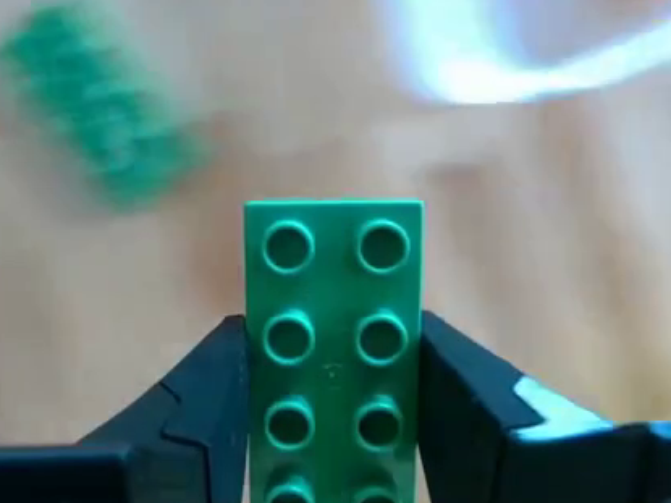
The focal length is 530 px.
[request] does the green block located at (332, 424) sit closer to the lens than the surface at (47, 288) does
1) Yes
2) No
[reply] 1
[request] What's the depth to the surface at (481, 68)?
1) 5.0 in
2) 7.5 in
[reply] 2
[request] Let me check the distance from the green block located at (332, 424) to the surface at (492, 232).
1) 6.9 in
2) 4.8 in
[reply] 2
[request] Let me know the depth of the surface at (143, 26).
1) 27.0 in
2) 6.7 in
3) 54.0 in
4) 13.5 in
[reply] 2
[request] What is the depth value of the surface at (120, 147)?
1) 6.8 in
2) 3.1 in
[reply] 1
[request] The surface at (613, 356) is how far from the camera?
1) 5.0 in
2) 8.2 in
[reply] 2
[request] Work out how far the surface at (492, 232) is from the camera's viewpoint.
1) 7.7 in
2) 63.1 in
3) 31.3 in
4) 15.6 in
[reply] 1
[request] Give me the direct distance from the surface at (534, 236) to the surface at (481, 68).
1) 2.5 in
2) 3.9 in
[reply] 1
